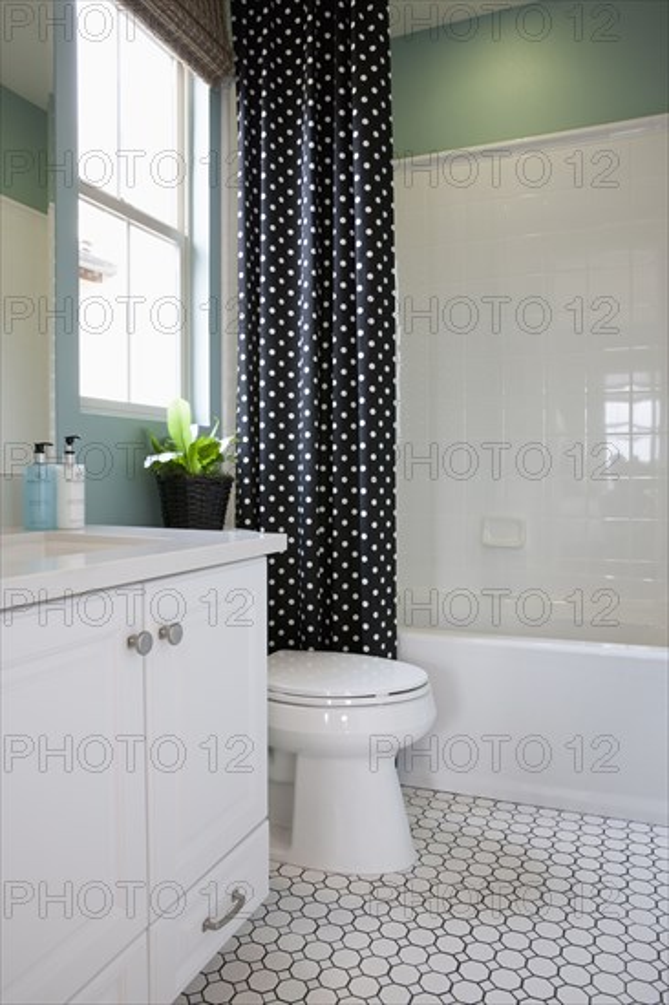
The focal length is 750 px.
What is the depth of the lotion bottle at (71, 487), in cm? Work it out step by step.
Edge pixels: (71, 434), (71, 529)
True span ~ 21.2 cm
Span in pixels = 529 - 434 = 95 px
Distance from the camera = focal length * true span / span in pixels = 750 * 21.2 / 95 = 167.4 cm
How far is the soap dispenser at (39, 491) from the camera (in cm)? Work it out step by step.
Edge pixels: (39, 442), (39, 530)
True span ~ 19.4 cm
Span in pixels = 530 - 442 = 88 px
Distance from the camera = focal length * true span / span in pixels = 750 * 19.4 / 88 = 165.3 cm
